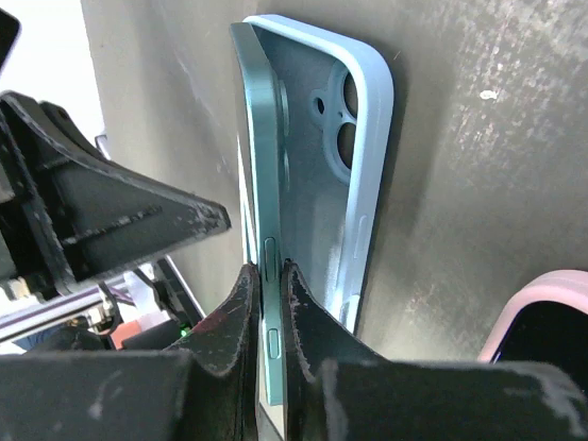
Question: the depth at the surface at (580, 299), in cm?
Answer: 8.2 cm

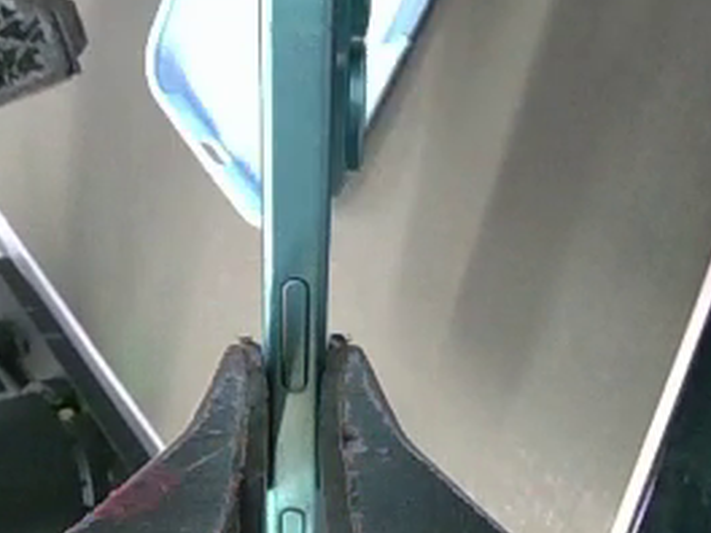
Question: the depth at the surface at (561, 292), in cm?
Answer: 22.5 cm

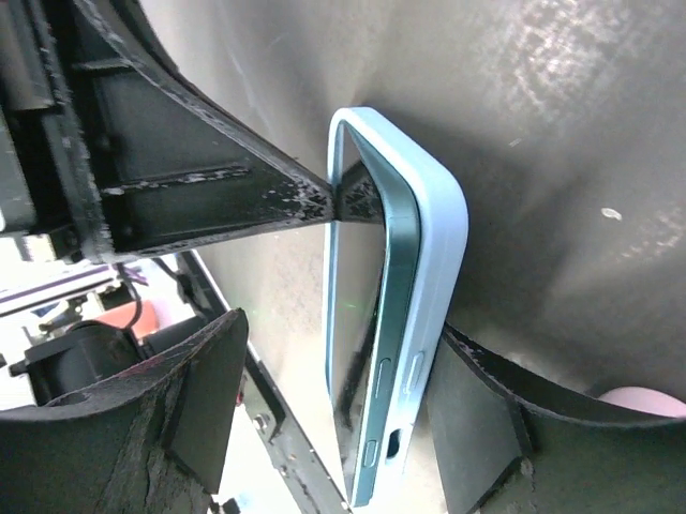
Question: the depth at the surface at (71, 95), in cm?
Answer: 12.2 cm

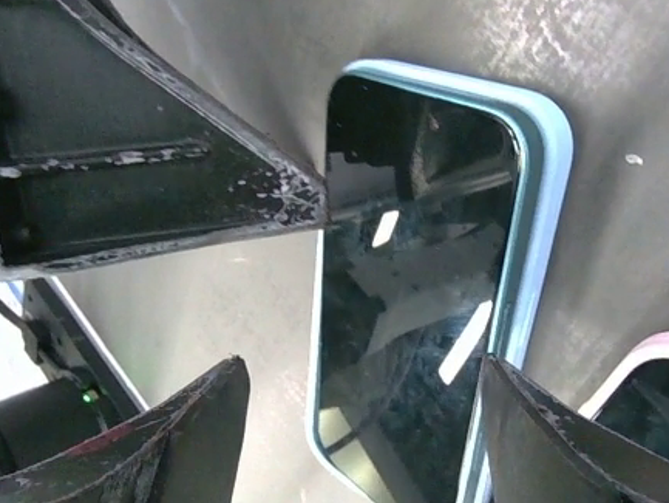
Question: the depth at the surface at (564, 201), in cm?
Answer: 15.3 cm

